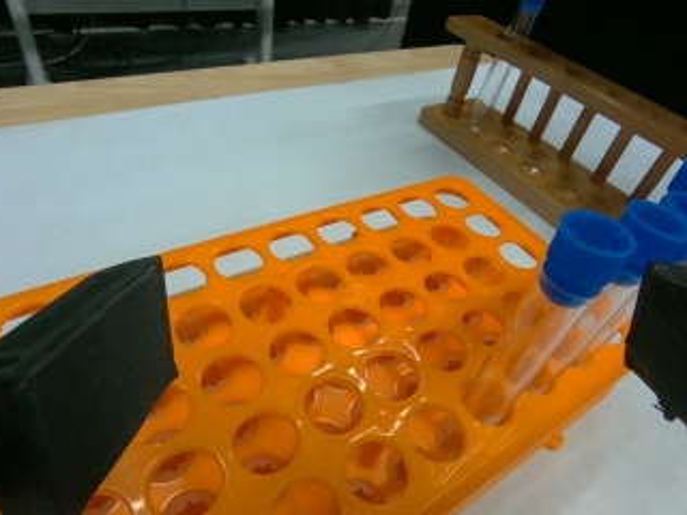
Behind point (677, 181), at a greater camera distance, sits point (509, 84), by 345 mm.
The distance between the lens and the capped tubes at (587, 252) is 96 mm.
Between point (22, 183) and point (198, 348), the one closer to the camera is point (198, 348).
